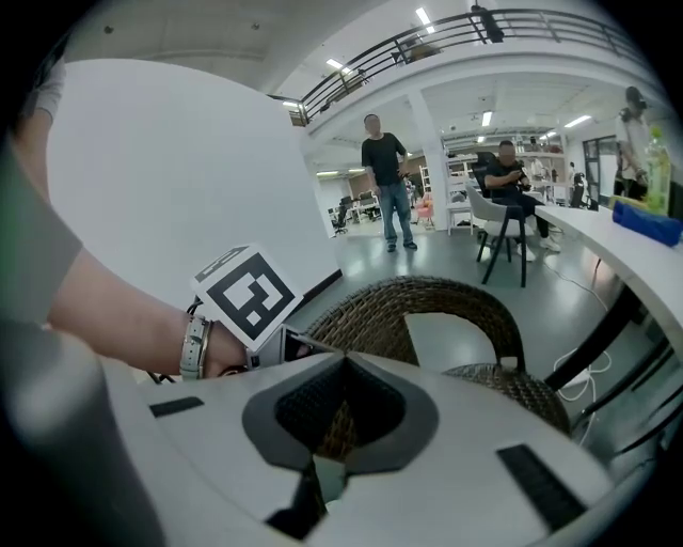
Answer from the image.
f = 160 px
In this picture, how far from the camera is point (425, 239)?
2330 mm.
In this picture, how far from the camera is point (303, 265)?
1537 mm.
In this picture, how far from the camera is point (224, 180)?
877 mm.
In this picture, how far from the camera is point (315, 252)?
1650 mm.
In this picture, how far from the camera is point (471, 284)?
1129 mm.
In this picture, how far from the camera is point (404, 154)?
1749 mm.
